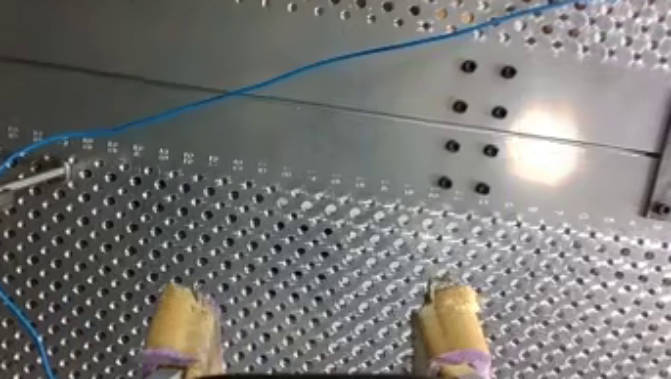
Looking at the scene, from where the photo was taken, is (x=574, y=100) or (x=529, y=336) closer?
(x=574, y=100)

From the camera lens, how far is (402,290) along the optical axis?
0.490 meters

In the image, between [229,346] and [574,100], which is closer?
[574,100]

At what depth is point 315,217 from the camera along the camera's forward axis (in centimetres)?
47.9

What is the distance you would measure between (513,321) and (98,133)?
0.371 m

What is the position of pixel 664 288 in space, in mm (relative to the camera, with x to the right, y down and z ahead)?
(269, 81, 494)

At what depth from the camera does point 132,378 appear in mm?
500

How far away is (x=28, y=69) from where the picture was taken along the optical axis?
45.4 cm

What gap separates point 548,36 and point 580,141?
0.278 ft

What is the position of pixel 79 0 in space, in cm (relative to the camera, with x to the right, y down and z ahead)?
(-19.3, -14.2, 44.6)

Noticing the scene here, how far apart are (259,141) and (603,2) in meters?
0.276

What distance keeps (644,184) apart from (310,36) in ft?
0.940

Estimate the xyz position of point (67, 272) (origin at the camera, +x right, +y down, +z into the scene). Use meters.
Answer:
(-0.224, 0.069, 0.482)

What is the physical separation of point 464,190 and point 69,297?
34.2cm

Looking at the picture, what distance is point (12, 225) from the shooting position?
47.4 cm

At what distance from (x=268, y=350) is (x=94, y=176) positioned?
204 mm

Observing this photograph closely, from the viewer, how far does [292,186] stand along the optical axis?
0.474 metres

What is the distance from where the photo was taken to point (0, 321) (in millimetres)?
488

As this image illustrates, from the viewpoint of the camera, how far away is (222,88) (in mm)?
459

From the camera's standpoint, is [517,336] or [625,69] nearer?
[625,69]

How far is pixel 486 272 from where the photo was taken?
1.605 ft
